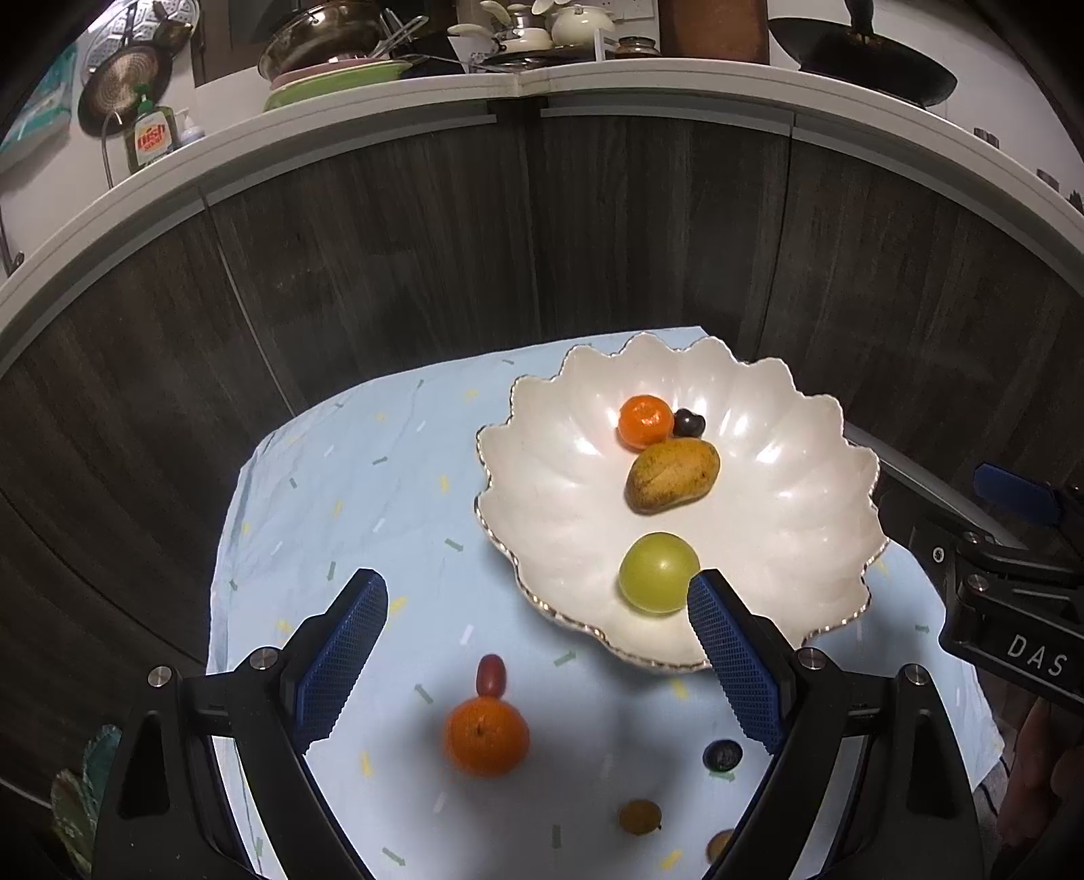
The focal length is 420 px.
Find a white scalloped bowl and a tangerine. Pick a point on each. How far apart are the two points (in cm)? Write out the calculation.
White scalloped bowl: at (800, 488), depth ≈ 27.9 cm
Tangerine: at (645, 422), depth ≈ 31.3 cm
Gap in the image plane ≈ 13.3 cm
Depth gap = 31.3 - 27.9 = 3.4 cm
Distance = sqrt(gap in the image plane^2 + depth gap^2) = sqrt(13.3^2 + 3.4^2) = 13.7 cm
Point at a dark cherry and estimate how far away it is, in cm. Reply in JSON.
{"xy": [688, 424], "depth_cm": 32.3}
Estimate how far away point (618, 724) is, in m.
0.200
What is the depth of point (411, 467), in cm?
34.9
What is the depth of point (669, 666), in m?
0.159
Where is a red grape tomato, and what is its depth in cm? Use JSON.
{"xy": [490, 675], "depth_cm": 21.7}
